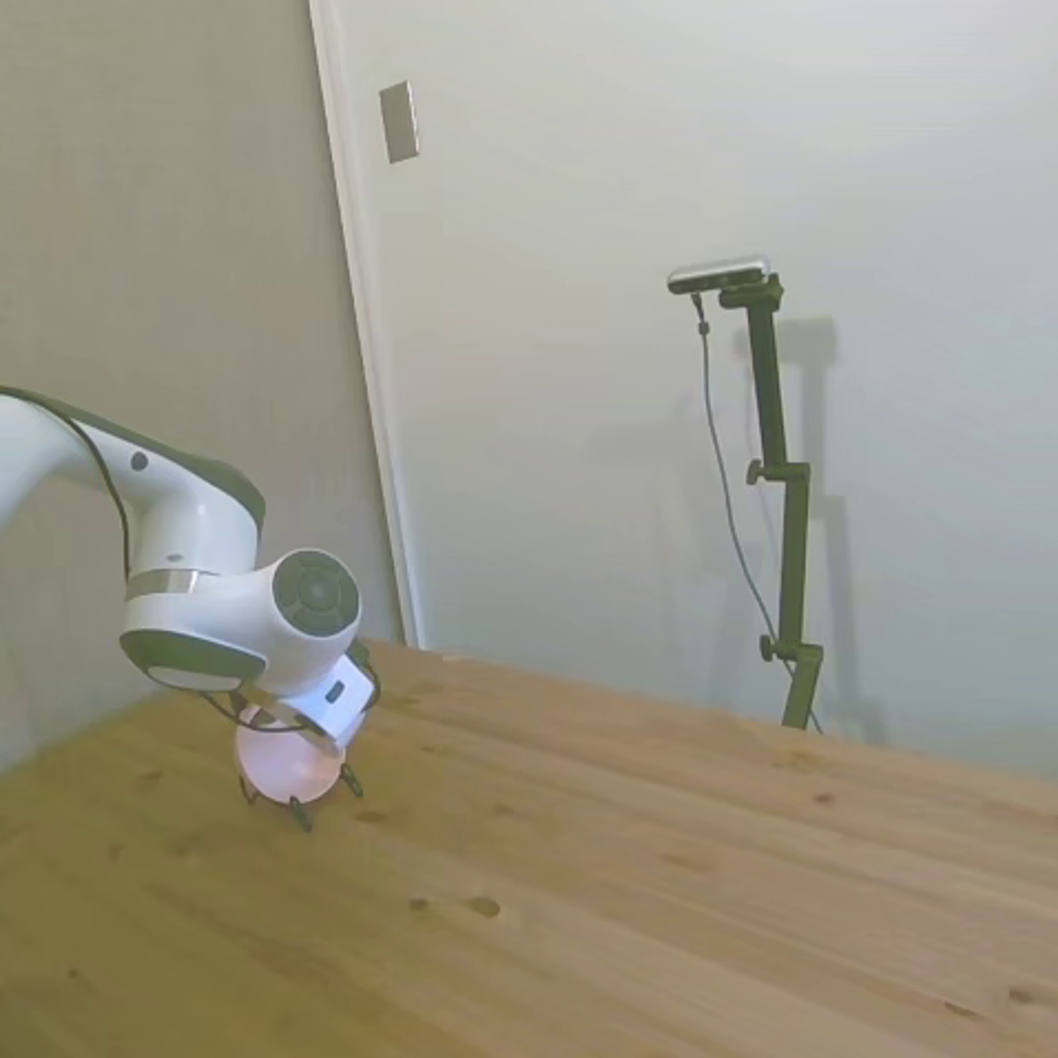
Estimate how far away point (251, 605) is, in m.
0.631
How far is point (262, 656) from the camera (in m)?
0.656
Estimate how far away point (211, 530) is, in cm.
66.9
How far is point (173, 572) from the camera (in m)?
0.646
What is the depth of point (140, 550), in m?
0.669
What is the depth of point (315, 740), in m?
0.827
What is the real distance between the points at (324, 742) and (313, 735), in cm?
1.3
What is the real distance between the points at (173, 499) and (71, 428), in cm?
10.6
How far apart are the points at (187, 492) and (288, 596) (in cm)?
12.4
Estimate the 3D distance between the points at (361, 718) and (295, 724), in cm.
6.9
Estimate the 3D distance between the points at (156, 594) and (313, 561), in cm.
11.7
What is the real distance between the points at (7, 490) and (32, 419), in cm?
6.0
